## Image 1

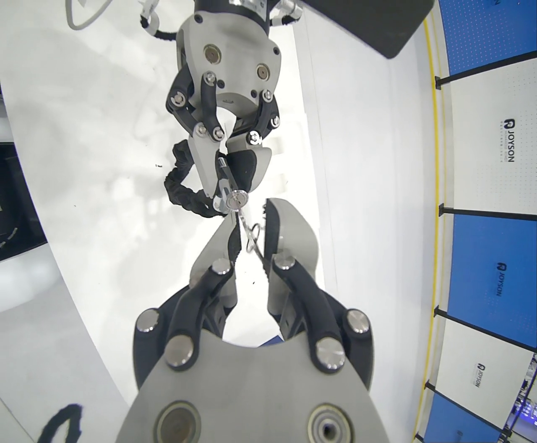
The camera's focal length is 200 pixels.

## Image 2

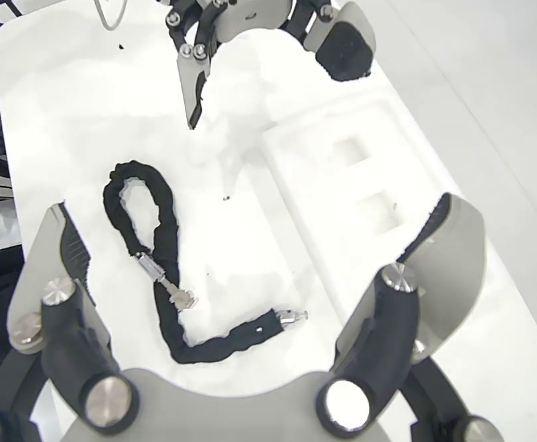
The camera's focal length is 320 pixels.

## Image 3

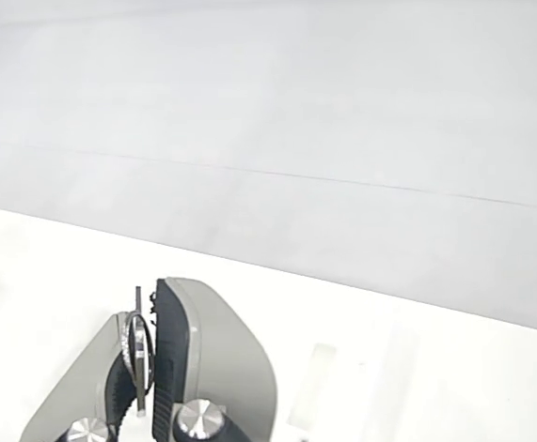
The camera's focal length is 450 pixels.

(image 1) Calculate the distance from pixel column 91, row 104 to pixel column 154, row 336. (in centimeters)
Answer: 44 centimeters
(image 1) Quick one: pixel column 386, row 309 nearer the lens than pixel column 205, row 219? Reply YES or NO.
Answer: NO
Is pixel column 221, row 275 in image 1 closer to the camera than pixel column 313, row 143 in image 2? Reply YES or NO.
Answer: YES
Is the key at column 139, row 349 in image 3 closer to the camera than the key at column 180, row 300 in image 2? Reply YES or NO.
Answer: YES
